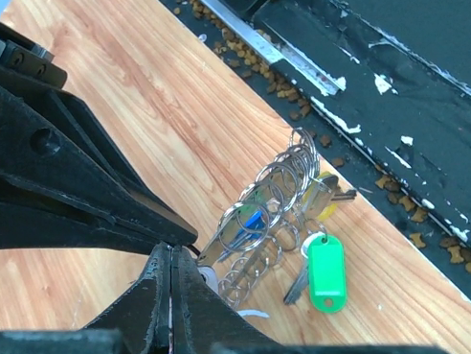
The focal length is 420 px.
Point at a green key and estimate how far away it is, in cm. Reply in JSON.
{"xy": [325, 250], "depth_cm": 26.0}
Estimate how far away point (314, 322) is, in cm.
26.2
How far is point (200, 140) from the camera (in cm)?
34.4
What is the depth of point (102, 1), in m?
0.462
